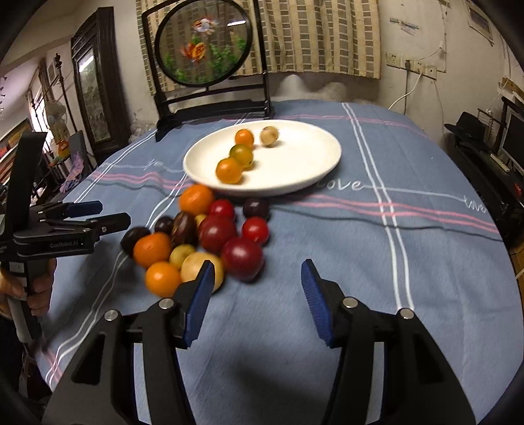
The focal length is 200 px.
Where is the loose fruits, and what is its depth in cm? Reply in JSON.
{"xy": [210, 237], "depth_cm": 18.4}
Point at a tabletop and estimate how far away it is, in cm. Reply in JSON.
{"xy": [377, 262], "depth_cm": 16.6}
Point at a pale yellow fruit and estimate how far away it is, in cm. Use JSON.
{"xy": [192, 266], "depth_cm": 16.1}
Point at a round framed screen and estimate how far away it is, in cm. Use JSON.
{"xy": [203, 49], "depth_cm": 39.6}
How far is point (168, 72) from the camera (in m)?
0.445
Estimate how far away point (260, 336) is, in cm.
13.5
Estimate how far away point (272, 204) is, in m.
0.245
